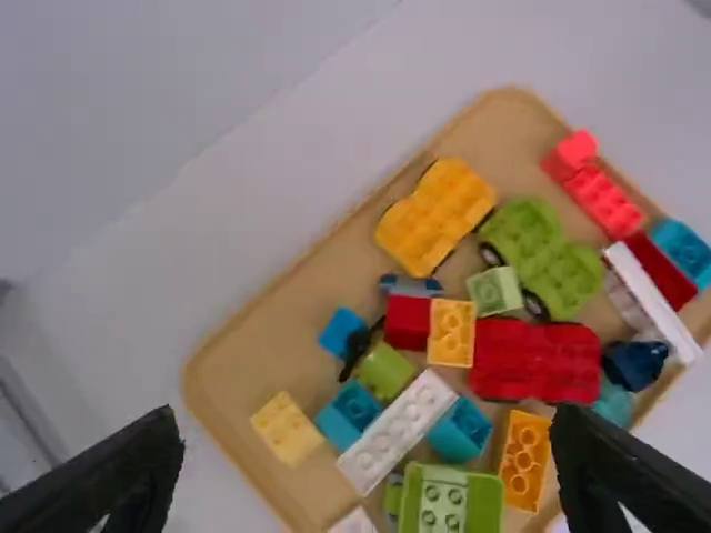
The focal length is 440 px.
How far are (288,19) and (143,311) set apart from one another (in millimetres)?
258

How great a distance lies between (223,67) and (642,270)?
13.68 inches

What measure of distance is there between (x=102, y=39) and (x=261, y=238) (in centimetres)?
16.9

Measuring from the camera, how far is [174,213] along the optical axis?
367 millimetres

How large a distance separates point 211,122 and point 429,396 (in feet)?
0.937

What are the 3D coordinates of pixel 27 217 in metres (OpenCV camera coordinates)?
(-0.249, -0.040, 0.317)

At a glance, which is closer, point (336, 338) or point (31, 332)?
point (336, 338)

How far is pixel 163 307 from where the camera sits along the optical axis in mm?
351

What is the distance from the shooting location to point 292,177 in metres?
0.374

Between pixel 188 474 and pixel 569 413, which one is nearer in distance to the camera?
pixel 569 413

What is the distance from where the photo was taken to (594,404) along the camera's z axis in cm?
31.7

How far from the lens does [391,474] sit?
31.7 centimetres

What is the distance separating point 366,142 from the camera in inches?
15.00

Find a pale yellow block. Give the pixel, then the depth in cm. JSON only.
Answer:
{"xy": [284, 430], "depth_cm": 31.2}

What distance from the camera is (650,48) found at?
0.403m

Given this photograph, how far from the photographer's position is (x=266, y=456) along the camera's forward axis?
0.327 m

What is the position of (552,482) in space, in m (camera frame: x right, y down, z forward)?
(0.142, 0.160, 0.324)
